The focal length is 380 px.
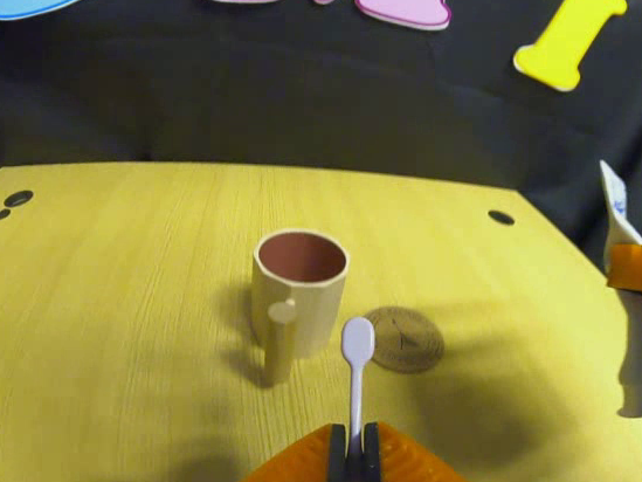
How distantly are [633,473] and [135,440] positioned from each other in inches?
19.09

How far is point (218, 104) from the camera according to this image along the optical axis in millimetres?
537

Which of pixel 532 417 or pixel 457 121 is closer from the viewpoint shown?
pixel 532 417

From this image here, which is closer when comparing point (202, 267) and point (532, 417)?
point (532, 417)

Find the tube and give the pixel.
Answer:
[632, 328]

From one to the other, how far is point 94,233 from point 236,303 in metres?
0.24

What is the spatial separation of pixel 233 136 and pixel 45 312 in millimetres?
418

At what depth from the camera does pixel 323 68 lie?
20.27 inches

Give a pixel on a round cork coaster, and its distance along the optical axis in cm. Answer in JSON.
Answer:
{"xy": [407, 341], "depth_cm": 35.9}

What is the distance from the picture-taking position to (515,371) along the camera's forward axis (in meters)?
0.34

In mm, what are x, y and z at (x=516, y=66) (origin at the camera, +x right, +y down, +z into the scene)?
(323, -352, 519)

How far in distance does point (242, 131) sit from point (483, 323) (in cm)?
48.5

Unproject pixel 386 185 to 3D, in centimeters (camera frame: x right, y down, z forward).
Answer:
(11.6, -11.5, 66.3)

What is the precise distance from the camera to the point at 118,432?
0.23m

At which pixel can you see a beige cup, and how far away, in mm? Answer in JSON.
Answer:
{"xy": [296, 294], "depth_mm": 278}

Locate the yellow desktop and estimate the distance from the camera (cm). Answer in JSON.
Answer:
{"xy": [80, 349], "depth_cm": 28.8}

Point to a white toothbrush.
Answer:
(356, 367)

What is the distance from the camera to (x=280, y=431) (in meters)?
0.26

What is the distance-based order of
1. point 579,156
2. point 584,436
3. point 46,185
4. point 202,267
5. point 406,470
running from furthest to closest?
1. point 579,156
2. point 46,185
3. point 202,267
4. point 584,436
5. point 406,470

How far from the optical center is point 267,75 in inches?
20.15

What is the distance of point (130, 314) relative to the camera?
1.107 ft

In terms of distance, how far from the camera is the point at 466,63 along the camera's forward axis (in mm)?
518
